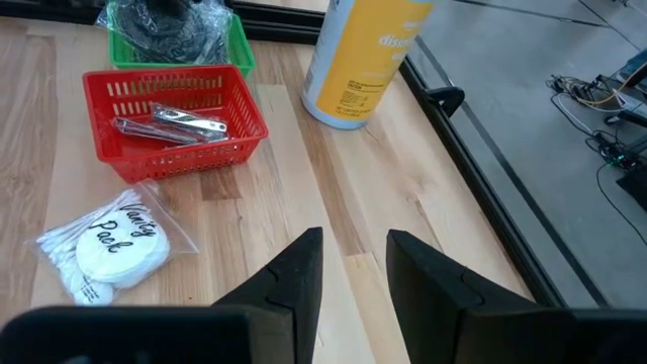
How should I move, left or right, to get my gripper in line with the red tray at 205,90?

For the red tray at 205,90, it's left.

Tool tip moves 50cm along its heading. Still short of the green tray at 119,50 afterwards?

No

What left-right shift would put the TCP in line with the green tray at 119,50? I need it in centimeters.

It comes to 23.7cm left.

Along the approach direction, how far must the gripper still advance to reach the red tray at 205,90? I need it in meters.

0.306m in the pointing direction.

